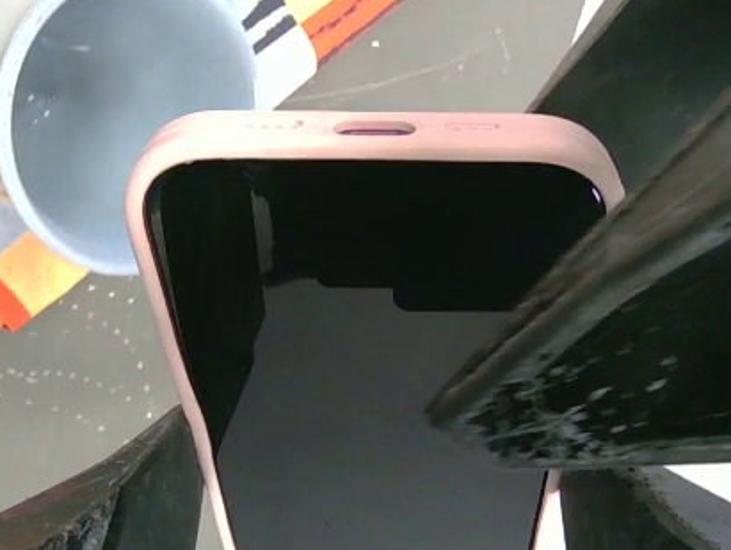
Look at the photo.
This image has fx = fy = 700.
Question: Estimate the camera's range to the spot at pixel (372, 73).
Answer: 0.432 m

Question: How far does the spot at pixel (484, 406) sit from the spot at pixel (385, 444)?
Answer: 0.061 m

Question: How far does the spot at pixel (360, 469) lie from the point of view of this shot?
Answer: 0.138 m

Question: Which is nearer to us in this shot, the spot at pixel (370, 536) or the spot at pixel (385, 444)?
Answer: the spot at pixel (385, 444)

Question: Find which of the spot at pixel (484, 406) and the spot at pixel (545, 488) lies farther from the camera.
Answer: the spot at pixel (545, 488)

